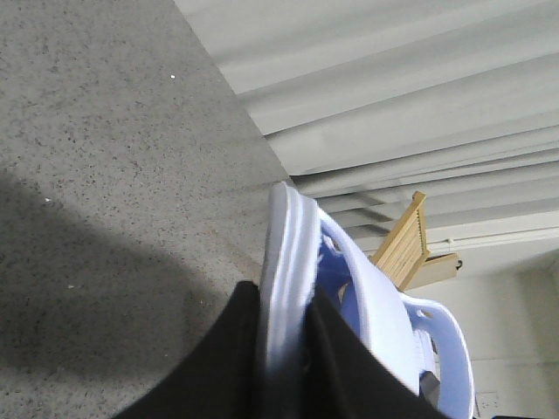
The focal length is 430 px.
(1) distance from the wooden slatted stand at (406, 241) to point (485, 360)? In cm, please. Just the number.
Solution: 92.8
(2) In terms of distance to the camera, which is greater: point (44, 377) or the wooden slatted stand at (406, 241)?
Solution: wooden slatted stand at (406, 241)
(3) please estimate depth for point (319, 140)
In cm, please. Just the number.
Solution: 83.7
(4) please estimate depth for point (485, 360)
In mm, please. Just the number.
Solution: 1646
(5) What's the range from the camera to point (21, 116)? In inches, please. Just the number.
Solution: 11.2
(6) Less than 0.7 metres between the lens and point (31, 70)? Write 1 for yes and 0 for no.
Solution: 1
